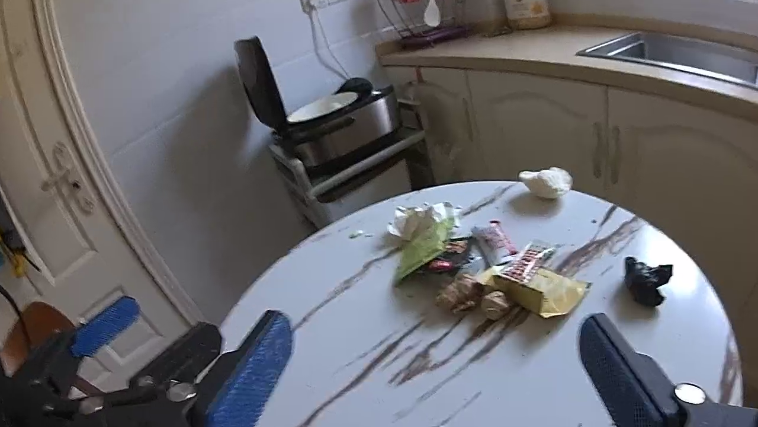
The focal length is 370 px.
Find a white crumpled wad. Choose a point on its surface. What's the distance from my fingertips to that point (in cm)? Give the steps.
Where the fingertips would meet: pixel (431, 317), depth ≈ 12.9 cm
White crumpled wad: pixel (545, 183), depth ≈ 45.6 cm
Forward = object depth − fingertip depth = 45.6 − 12.9 = 32.7 cm
Right of the fingertips ≈ 15.1 cm
Down from the fingertips ≈ -8.0 cm
Distance = √(forward² + right² + down²) = √(32.7² + 15.1² + (-8.0)²) = 36.9 cm
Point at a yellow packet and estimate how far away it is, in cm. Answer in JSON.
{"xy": [545, 293], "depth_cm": 33.8}
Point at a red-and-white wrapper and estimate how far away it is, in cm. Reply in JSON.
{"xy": [524, 266], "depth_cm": 37.3}
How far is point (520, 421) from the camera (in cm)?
24.7
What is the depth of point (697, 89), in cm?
49.5
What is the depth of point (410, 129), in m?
1.185
